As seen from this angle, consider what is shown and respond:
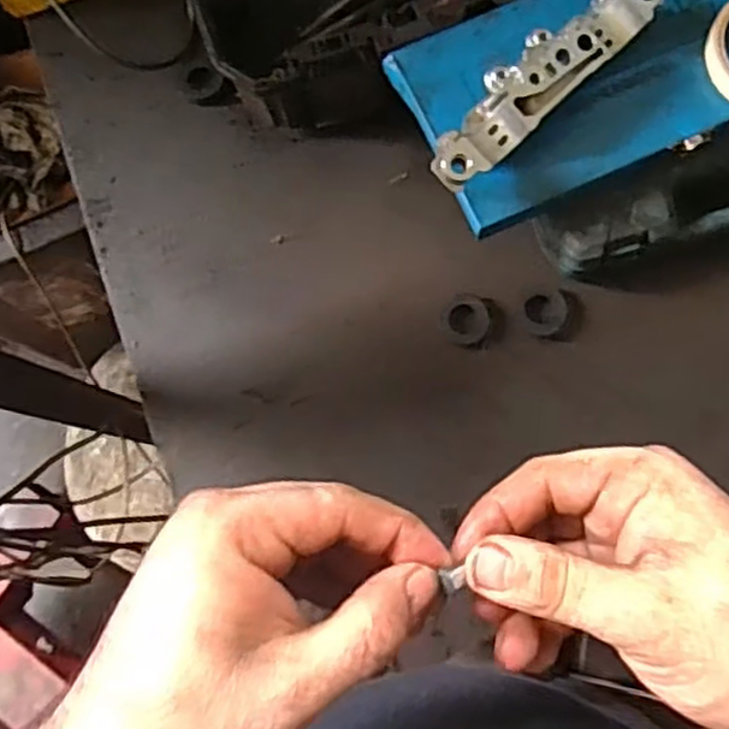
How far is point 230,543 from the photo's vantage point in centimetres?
26.4

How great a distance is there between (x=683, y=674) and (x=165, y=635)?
156mm

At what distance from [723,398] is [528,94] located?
0.910ft

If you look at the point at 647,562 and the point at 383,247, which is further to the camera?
the point at 383,247

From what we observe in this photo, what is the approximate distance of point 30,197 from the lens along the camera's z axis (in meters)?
1.095

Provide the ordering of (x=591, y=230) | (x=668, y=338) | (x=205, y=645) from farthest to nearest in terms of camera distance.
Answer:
(x=668, y=338) → (x=591, y=230) → (x=205, y=645)

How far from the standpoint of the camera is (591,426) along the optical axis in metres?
0.628

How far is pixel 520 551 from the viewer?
0.919 feet

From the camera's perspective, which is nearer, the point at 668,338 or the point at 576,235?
the point at 576,235

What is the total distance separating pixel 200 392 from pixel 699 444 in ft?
1.232

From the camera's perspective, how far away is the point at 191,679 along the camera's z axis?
0.834 feet

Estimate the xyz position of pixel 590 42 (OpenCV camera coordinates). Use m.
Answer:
(0.147, -0.208, 0.493)

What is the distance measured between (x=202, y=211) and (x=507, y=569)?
0.450 m

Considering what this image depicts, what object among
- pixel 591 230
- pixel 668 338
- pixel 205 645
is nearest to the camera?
pixel 205 645

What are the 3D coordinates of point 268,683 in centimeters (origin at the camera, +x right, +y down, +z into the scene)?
(-2.7, 9.1, 25.7)

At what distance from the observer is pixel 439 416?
64.2cm

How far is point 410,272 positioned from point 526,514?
0.374 m

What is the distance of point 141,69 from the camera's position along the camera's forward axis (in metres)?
0.639

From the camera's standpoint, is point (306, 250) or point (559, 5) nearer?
point (559, 5)

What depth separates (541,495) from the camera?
0.296m

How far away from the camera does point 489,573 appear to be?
0.921ft

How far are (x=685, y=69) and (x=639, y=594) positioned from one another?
1.346 feet

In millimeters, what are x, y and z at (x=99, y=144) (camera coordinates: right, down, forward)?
(-212, -177, 647)
